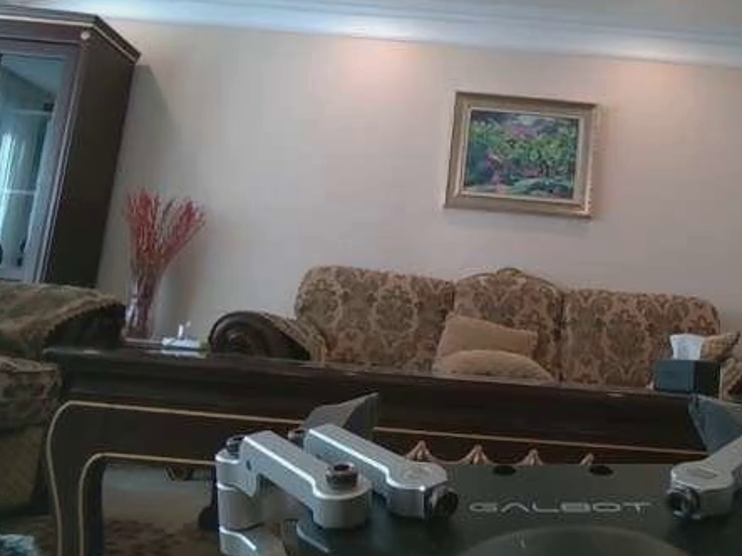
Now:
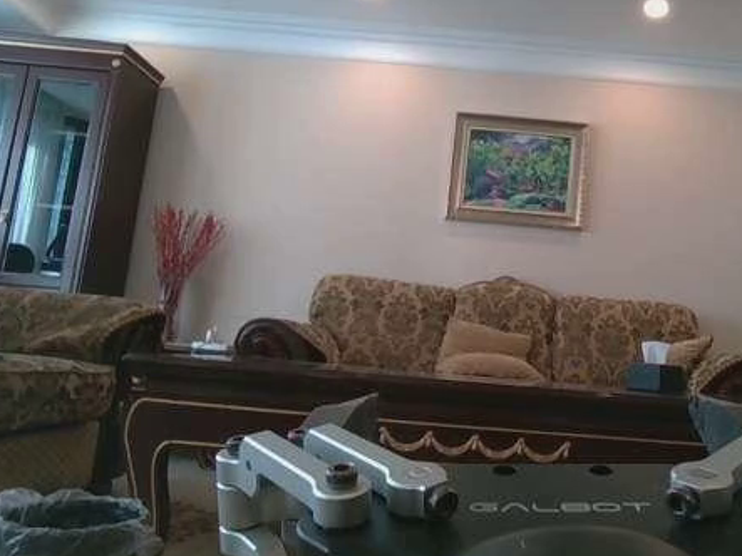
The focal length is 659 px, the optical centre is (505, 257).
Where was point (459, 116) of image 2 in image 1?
[458, 95]
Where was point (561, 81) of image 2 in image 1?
[569, 58]
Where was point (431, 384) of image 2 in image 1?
[428, 383]
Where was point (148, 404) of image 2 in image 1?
[78, 409]
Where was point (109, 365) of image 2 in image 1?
[53, 363]
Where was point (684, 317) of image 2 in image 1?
[704, 312]
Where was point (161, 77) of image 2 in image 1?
[137, 54]
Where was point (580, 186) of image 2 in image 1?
[589, 171]
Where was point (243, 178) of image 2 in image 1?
[225, 162]
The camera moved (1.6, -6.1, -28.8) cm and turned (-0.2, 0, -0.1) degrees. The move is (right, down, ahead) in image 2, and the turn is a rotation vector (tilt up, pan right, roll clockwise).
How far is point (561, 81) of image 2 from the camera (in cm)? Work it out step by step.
Same point in image 1: (569, 58)
Lens distortion: small
Corrected for the turn = (569, 58) rotated by (0.2, 0, 0.1) degrees = (569, 56)
Parallax in y = 56 - 81 = -25 px
Pixels from centre = 56 - 257 = -201 px
Depth = (focal length * move down - pixels from centre * move ahead) / parallax = (659 * (-6.1) - (-201) * (-28.8)) / (-25) = (-4019.9 - 5788.8) / (-25) = -9808.7 / (-25) = 392.3 cm
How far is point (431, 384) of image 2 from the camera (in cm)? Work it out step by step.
Same point in image 1: (428, 383)
Lens distortion: small
Corrected for the turn = (428, 383) rotated by (0.2, 0, 0.1) degrees = (428, 380)
Parallax in y = 380 - 384 = -4 px, too small to triangulate
Depth by eye: about 151.5 cm
